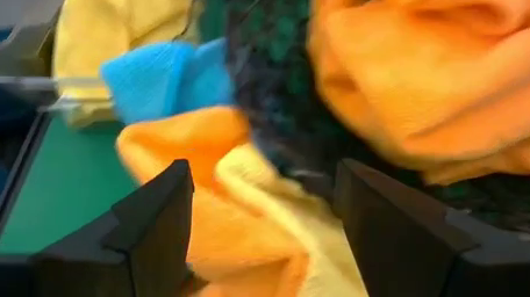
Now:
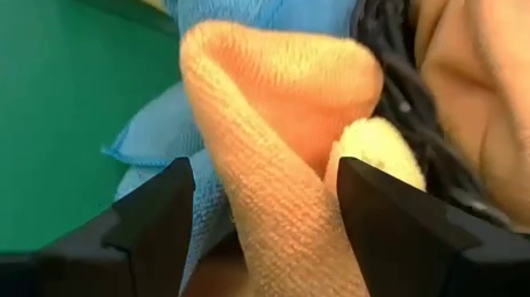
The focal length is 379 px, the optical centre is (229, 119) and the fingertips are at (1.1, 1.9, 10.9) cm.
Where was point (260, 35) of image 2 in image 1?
[160, 122]
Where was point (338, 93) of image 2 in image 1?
[213, 139]
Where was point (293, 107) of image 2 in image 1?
[188, 151]
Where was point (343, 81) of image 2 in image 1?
[213, 132]
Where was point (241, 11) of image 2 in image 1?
[153, 113]
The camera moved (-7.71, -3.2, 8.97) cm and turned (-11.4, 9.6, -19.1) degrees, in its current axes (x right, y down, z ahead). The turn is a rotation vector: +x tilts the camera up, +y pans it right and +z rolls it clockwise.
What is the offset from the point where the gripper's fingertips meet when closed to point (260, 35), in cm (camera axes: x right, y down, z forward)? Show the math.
Match in image 1: (160, 122)
Lens distortion: small
Without the rotation = (160, 122) rotated by (11.4, -9.6, 19.1) degrees = (106, 10)
Parallax in x = 106 − 260 = -154 px
Pixels from centre = 106 − 229 = -123 px
Depth = (focal length × move right − pixels from centre × move ahead) / parallax = (379 × (-7.71) − (-123) × 8.97) / (-154) = (-2922.09 − (-1103.31)) / (-154) = -1818.78 / (-154) = 11.8 cm
Right of the camera = (x − centre x) × depth / focal length = (260 − 229) × 11.8 / 379 = 1.0 cm
Down from the camera = (y − centre y) × depth / focal length = (35 − 119) × 11.8 / 379 = -2.6 cm
Offset = (right, down, depth) − fingertips = (1.0, -2.6, 11.8) − (1.1, 1.9, 10.9) = (-0.1, -4.5, 0.9) cm
Between the fingers? no
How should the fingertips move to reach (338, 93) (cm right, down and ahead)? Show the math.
Match in image 1: (213, 139)
Lens distortion: small
Without the rotation = (213, 139) rotated by (11.4, -9.6, 19.1) degrees = (156, 47)
Parallax in x = 156 − 338 = -182 px
Pixels from centre = 156 − 229 = -73 px
Depth = (focal length × move right − pixels from centre × move ahead) / parallax = (379 × (-7.71) − (-73) × 8.97) / (-182) = (-2922.09 − (-654.81)) / (-182) = -2267.28 / (-182) = 12.5 cm
Right of the camera = (x − centre x) × depth / focal length = (338 − 229) × 12.5 / 379 = 3.6 cm
Down from the camera = (y − centre y) × depth / focal length = (93 − 119) × 12.5 / 379 = -0.9 cm
Offset = (right, down, depth) − fingertips = (3.6, -0.9, 12.5) − (1.1, 1.9, 10.9) = (2.5, -2.8, 1.6) cm
Between the fingers? no
